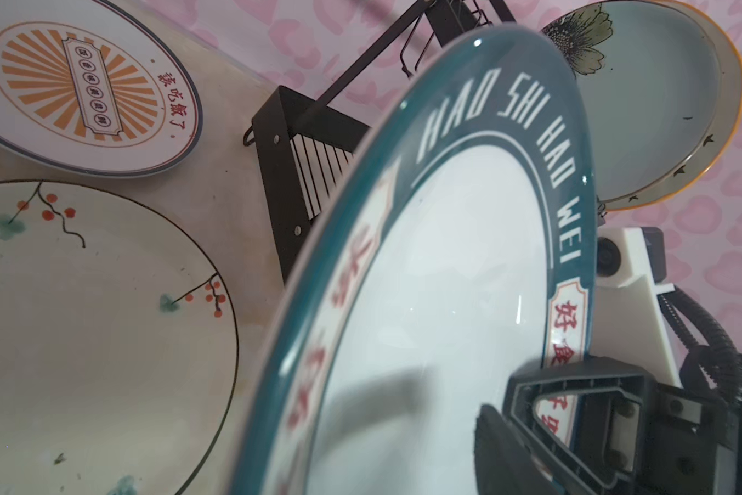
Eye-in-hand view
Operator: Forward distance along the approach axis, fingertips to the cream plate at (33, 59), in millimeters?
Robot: Approx. 239 millimeters.
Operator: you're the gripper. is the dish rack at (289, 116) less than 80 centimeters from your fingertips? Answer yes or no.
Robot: yes
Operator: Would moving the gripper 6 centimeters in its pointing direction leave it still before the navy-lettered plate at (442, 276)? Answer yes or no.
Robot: no
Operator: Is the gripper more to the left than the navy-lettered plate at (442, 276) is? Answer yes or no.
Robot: yes
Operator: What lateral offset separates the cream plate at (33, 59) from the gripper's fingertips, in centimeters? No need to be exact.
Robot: Maybe 26 centimeters to the left.
